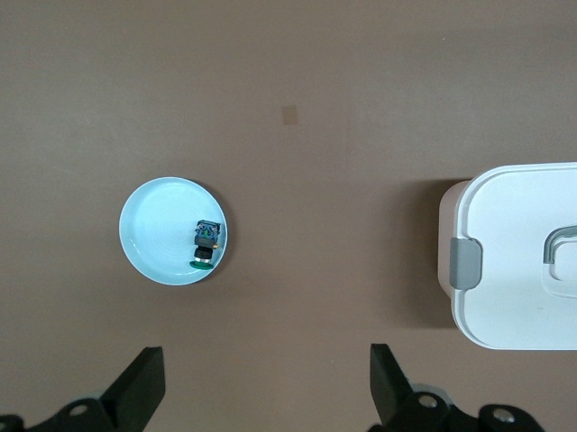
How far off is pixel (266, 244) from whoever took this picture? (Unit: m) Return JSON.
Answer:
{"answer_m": 0.602}
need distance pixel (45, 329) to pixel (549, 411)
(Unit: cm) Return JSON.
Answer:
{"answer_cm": 92.2}
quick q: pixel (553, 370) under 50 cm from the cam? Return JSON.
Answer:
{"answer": false}
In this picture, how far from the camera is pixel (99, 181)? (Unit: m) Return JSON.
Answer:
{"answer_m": 0.602}
